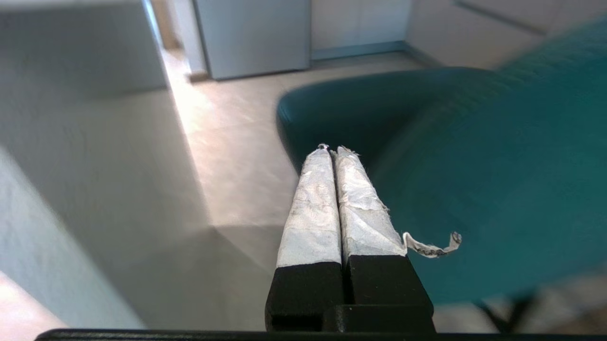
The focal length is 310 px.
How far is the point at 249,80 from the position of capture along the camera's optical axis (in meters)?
2.00

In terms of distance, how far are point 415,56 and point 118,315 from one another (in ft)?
7.45

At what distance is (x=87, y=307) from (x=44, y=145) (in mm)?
120

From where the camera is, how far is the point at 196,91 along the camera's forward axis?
1875 mm

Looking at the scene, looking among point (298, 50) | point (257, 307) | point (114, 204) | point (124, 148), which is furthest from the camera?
point (298, 50)

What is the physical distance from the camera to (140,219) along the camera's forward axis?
0.998 ft

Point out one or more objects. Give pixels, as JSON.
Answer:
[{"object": "teal stool", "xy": [474, 189]}]

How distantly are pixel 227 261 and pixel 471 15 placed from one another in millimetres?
1721

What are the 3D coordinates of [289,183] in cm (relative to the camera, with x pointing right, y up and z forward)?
(-6.2, -4.5, 128.1)

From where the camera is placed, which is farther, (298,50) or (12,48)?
(298,50)

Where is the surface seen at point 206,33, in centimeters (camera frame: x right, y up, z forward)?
(-57.1, 81.3, 177.9)

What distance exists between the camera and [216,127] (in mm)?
1581

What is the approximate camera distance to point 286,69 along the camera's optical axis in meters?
2.09

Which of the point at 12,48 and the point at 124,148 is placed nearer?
the point at 12,48

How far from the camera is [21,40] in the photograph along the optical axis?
0.16 meters

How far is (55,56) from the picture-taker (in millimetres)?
188

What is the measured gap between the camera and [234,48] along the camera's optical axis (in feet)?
6.17

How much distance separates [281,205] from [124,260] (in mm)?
943
